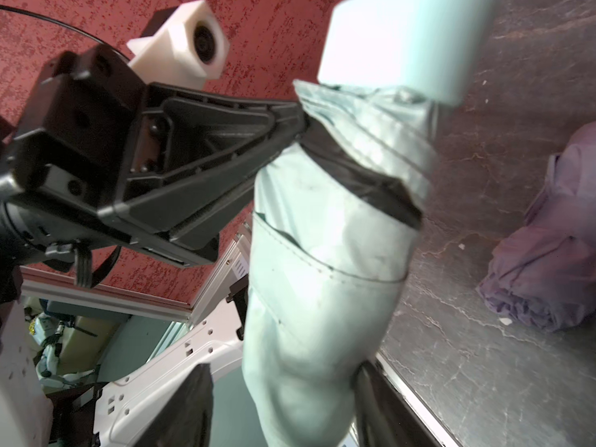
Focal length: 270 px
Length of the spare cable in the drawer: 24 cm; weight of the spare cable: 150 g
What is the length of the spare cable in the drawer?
24 cm
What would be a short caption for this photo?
Robot gripper holding a pale fabric bundle
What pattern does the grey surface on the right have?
Marble-like veins
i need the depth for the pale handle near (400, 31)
0.068 m
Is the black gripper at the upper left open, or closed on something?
Closed on something
